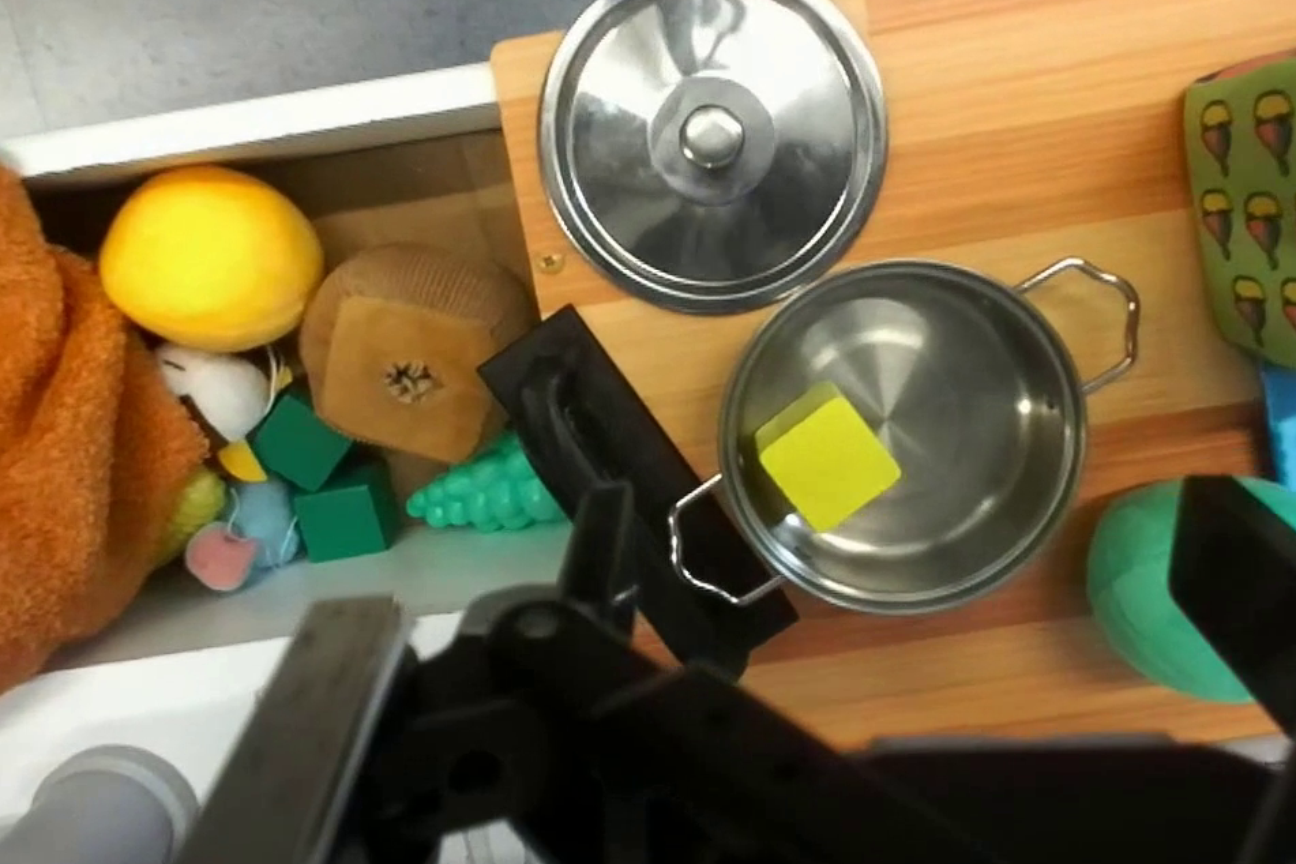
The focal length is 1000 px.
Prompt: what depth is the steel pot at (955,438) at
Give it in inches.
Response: 12.5 in

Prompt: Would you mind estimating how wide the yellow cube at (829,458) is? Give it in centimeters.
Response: 3.3 cm

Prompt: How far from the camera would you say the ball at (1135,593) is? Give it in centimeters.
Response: 29.2 cm

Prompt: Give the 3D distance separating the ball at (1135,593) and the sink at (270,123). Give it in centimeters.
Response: 29.3 cm

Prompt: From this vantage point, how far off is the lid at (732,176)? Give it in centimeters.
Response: 30.0 cm

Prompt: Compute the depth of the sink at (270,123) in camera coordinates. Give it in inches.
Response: 11.9 in

